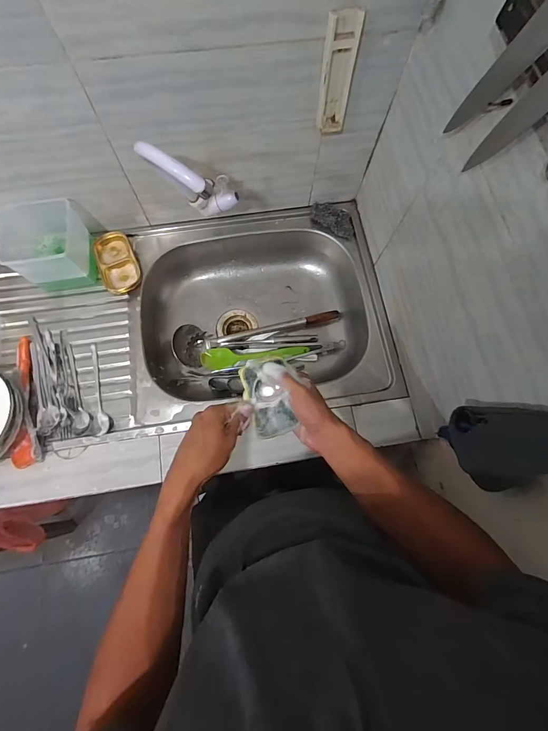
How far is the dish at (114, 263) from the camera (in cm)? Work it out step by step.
Endpoints: (106, 232), (127, 294)
Real span ≈ 14.8 cm
Span in the image = √((127 − 106)² + (294 − 232)²) = 65 px
Focal length ≈ 360 px
Distance from the camera = focal length × real span / span in the image = 360 × 14.8 / 65 = 82.0 cm
